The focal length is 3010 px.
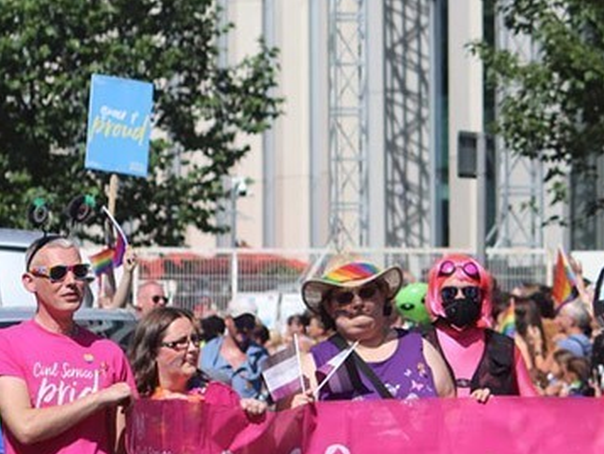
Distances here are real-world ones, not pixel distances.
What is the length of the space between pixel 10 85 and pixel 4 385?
3260cm

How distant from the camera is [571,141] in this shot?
31807 mm

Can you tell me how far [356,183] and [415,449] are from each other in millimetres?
50722

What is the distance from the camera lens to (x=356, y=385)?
1025 cm

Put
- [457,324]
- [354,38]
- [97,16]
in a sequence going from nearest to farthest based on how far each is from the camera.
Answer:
[457,324] → [97,16] → [354,38]

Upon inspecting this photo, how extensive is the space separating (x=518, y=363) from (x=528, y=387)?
5.4 inches

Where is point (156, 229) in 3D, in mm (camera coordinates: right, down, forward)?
(-2101, 37, 43443)

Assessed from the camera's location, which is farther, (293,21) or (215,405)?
(293,21)

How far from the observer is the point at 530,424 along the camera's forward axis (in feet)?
33.5

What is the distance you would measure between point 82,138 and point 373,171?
1841cm

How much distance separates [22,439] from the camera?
29.7ft

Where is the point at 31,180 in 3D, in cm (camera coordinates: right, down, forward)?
(-378, -65, 4201)

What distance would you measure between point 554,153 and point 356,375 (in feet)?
75.6

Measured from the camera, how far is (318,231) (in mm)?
63998

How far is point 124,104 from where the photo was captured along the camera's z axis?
25025 millimetres

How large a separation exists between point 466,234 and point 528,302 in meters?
34.8

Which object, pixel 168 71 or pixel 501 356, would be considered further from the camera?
pixel 168 71

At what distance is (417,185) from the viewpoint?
2395 inches

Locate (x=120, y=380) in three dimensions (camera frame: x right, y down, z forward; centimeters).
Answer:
(-55, 47, 920)

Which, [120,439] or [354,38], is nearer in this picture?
[120,439]

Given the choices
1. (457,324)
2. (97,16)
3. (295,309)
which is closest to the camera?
(457,324)

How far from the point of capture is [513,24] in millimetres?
31006

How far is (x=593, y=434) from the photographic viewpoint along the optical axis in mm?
10241
